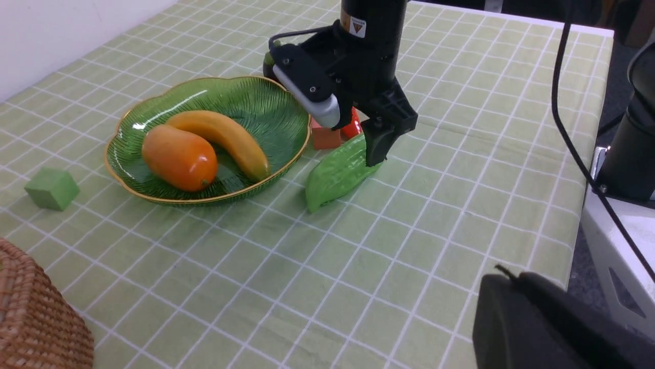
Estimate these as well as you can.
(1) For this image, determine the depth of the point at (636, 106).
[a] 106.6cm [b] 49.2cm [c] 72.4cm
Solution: b
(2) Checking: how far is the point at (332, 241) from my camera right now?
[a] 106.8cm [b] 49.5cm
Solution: b
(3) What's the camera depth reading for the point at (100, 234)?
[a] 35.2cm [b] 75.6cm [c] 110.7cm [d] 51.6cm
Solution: d
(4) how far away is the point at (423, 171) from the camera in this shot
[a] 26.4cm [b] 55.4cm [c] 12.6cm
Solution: b
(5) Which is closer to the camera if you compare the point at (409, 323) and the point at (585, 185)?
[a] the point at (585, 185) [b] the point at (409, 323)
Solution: b
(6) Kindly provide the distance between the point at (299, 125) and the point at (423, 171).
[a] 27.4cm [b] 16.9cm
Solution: b
